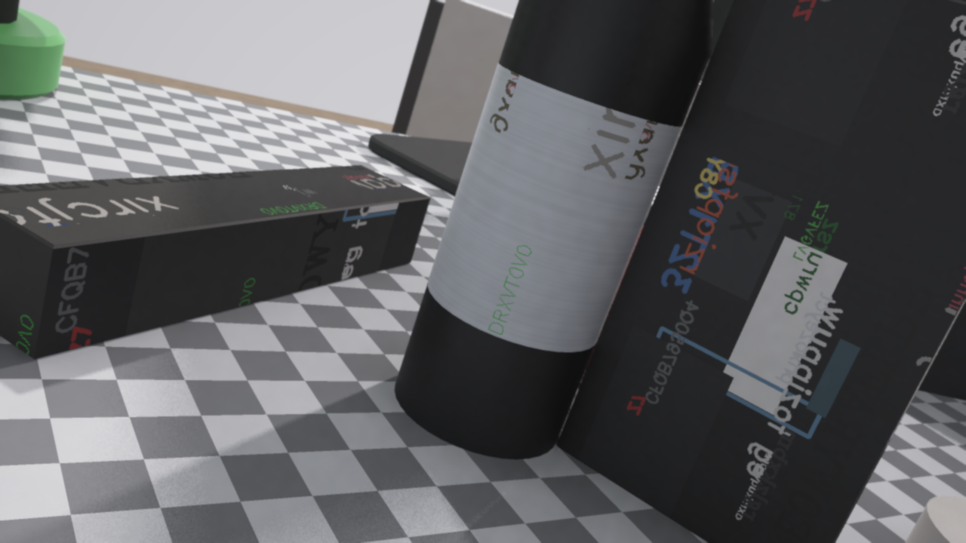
<question>does the camera sit more than 50 centimetres from the box seen at 188,246</question>
<answer>no</answer>
<question>Who's farther from the camera here, point 134,443 or point 674,361?</question>
<answer>point 674,361</answer>
<question>Let me check the distance from point 367,214 to point 134,443. No need to be exact. Don't use digits.</question>
<answer>sixteen centimetres</answer>
